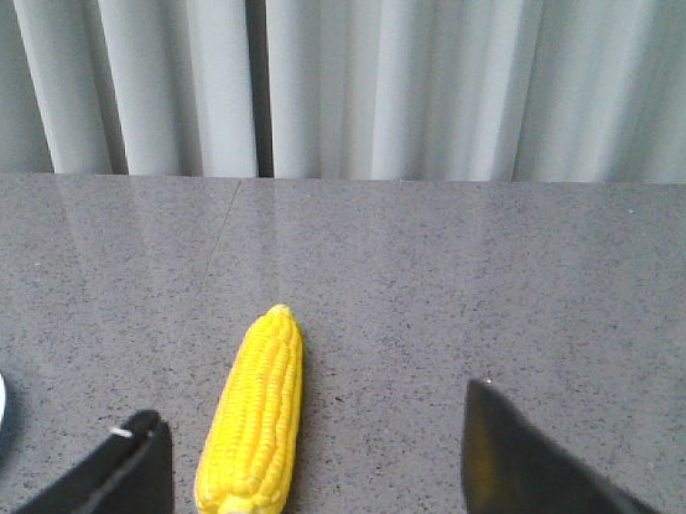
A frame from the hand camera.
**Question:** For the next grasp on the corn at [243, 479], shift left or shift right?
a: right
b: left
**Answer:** b

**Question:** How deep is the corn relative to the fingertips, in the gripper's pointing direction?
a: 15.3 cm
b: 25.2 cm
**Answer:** a

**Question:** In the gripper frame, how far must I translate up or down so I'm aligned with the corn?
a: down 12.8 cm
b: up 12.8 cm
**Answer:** a

